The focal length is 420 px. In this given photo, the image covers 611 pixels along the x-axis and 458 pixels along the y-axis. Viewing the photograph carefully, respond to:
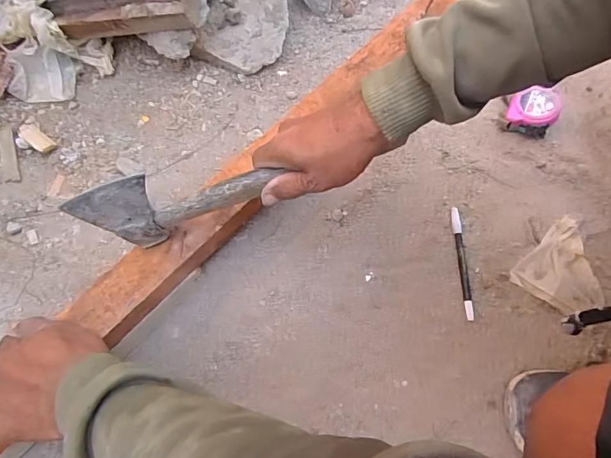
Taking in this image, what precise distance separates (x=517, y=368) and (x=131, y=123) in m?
0.597

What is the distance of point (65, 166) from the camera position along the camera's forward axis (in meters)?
0.573

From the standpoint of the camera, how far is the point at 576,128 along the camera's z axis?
1.997 ft

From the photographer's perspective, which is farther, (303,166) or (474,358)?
(474,358)

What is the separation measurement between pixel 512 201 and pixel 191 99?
472 mm

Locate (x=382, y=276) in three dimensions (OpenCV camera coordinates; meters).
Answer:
(0.096, 0.060, 0.529)

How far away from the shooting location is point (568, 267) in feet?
1.739

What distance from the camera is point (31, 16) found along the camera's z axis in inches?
22.31

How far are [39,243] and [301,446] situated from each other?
1.546ft

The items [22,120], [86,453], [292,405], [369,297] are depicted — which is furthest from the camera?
[22,120]

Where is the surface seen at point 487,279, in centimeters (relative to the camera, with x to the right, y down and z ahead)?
(22.7, 6.4, 52.8)

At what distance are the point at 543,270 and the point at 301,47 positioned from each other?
461 millimetres

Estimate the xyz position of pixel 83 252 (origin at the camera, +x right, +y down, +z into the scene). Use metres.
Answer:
(-0.280, 0.030, 0.534)

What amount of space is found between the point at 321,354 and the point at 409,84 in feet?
1.017

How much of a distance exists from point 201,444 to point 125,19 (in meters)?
0.536

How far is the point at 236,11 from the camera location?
621mm

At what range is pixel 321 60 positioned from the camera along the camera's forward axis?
641 mm

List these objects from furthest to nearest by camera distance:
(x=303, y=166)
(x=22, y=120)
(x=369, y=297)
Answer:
(x=22, y=120)
(x=369, y=297)
(x=303, y=166)

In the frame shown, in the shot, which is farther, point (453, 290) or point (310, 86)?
point (310, 86)

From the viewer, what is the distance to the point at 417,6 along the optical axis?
0.613 metres

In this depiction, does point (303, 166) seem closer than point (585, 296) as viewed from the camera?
Yes

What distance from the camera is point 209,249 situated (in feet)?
1.566

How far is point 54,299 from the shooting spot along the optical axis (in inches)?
20.09
